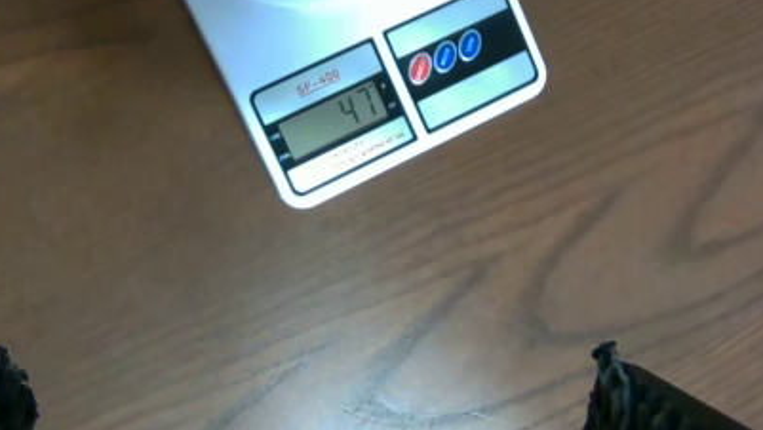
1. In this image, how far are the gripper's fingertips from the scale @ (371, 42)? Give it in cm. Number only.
23.4
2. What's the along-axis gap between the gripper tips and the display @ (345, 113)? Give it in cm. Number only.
21.6
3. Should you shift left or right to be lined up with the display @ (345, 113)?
right
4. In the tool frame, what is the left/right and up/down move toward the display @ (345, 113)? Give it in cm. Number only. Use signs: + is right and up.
[1.4, -3.3]
